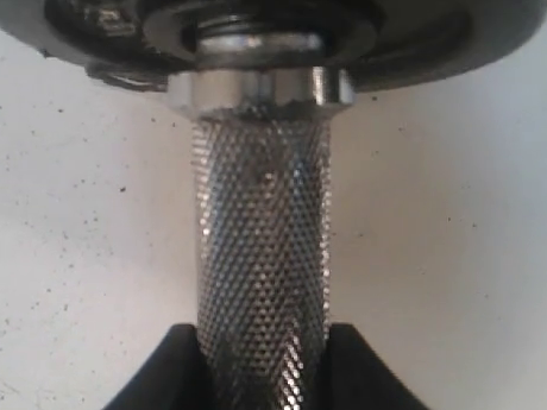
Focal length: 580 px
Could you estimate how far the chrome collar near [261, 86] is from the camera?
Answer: 8.3cm
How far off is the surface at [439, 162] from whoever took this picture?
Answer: 15.4cm
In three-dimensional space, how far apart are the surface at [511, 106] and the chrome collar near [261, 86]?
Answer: 9.6cm
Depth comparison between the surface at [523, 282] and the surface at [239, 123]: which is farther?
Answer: The surface at [523, 282]
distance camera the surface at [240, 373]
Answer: 9.3cm
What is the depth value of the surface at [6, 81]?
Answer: 14.2cm
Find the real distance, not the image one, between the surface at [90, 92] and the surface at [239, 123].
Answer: 7.0cm
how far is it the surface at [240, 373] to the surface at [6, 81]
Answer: 9.6cm
